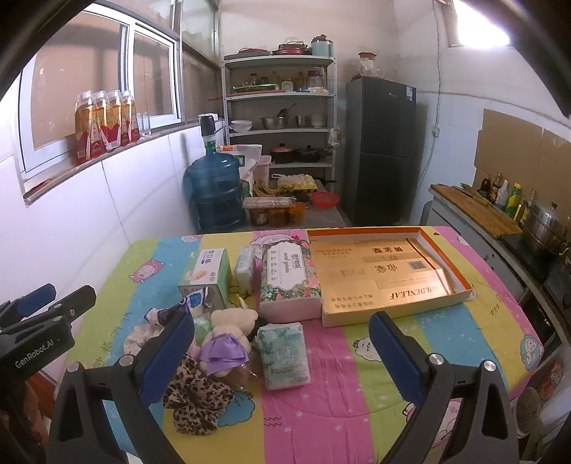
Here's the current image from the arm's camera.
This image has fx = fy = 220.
point (180,337) or point (172,233) farther away: point (172,233)
point (189,402) z-depth: 17.7 centimeters
distance camera to point (124,103): 41.2 centimeters
closer to viewer point (246,233) vs point (265,324): point (265,324)
point (130,330) range from camera: 29.6 centimeters
spatial distance point (265,324) to point (124,103): 71.3 centimeters
